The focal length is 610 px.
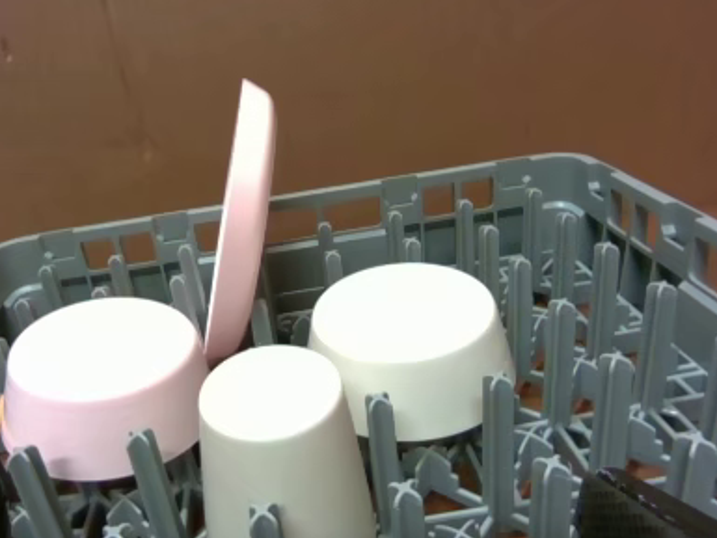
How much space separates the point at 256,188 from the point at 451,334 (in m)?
0.121

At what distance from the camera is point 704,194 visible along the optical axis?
638mm

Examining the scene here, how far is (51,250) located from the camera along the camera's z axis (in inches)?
18.47

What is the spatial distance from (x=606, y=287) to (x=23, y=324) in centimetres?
42.8

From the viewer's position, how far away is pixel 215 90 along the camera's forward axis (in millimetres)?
547

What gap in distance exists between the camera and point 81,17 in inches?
20.01

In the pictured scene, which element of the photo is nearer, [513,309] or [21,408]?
[21,408]

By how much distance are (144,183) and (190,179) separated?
0.152 ft

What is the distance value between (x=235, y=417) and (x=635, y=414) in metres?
0.237

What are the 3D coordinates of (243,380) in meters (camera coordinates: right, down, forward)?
(-0.045, 0.044, 0.232)

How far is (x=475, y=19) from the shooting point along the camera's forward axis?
0.546 metres

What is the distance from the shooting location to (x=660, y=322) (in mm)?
323

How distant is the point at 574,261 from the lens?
19.69 inches

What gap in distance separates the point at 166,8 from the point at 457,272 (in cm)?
36.0

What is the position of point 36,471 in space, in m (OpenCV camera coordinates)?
(-0.139, 0.088, 0.245)

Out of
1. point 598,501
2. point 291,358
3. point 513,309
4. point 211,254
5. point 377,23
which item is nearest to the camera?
point 598,501

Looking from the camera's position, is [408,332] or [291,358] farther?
[408,332]

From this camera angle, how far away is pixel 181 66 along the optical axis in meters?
0.535

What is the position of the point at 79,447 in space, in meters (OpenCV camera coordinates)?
(-0.132, 0.084, 0.271)

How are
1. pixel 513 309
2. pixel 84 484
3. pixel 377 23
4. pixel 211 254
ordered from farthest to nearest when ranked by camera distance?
pixel 377 23, pixel 211 254, pixel 513 309, pixel 84 484

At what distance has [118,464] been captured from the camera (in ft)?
0.902

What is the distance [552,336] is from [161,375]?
7.83 inches

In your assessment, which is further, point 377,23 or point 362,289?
point 377,23
